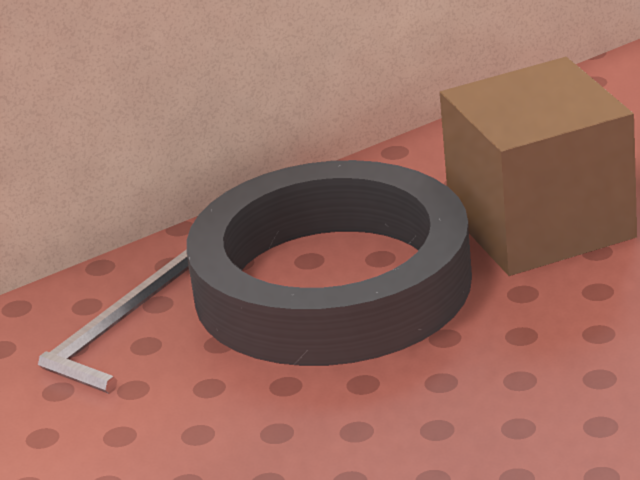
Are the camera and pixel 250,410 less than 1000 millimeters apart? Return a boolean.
True
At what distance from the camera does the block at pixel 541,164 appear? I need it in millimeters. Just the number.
777
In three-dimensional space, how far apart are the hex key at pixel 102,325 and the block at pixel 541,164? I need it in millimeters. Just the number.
169
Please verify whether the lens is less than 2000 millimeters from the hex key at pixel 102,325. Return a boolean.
True
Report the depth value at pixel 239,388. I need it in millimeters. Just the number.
752
